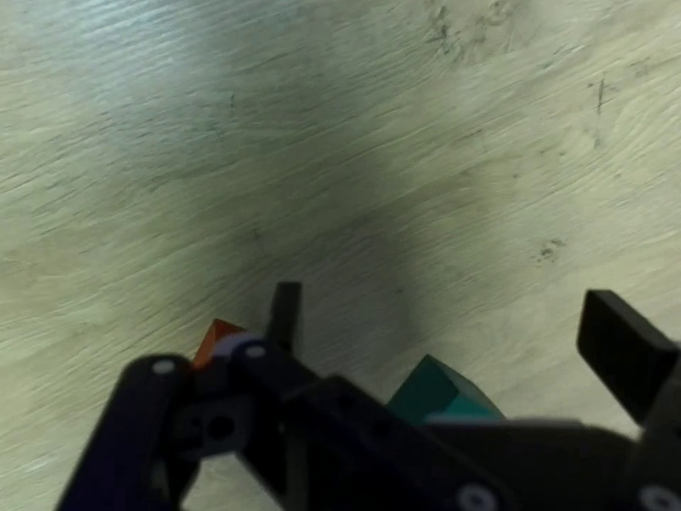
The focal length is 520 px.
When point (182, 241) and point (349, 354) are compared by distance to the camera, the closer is point (182, 241).
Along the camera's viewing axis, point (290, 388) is 10.0 centimetres out.
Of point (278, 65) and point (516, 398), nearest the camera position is point (278, 65).
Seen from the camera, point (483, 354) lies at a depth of 38.2 centimetres.
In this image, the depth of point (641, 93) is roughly 35.2 centimetres.
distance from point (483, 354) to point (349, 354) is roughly 10.3 centimetres
